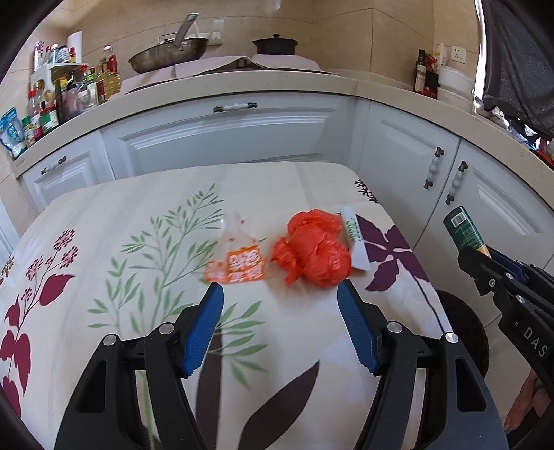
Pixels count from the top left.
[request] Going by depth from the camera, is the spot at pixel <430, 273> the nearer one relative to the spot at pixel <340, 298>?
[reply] Nope.
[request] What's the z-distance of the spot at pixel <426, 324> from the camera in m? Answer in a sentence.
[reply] The z-distance from the camera to the spot at pixel <426, 324> is 0.146m.
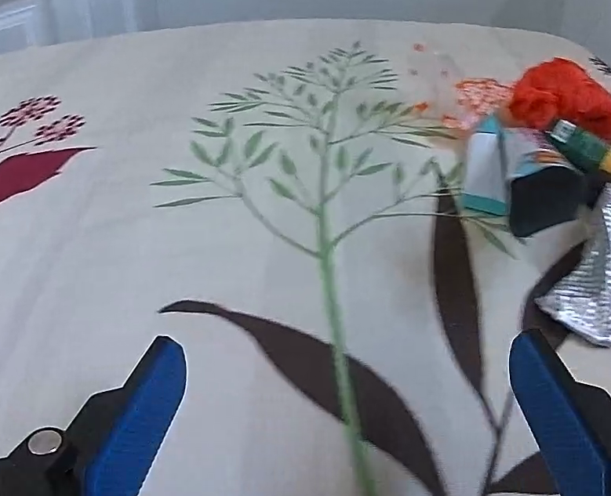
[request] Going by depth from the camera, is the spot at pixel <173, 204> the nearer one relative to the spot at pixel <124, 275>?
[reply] Nope.
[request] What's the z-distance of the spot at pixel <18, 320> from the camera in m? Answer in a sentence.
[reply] The z-distance from the camera to the spot at pixel <18, 320> is 0.176m.
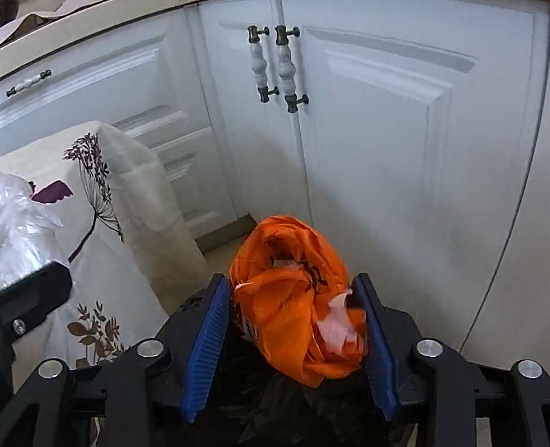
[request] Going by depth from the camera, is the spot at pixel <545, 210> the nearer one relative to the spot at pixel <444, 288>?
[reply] Yep.
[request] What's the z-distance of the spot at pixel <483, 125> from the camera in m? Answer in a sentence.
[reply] The z-distance from the camera to the spot at pixel <483, 125> is 0.216m.
